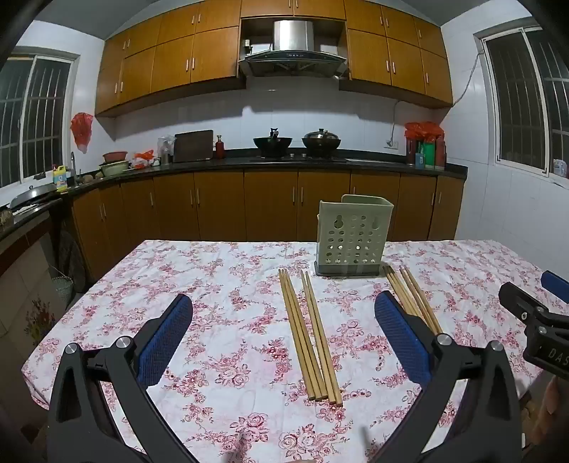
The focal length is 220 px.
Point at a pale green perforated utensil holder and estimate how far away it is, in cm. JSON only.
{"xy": [354, 237], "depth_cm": 37.0}
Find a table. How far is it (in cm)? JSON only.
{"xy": [213, 284], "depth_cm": 36.9}
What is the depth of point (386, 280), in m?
0.38
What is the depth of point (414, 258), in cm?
45.9
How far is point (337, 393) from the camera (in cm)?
17.6
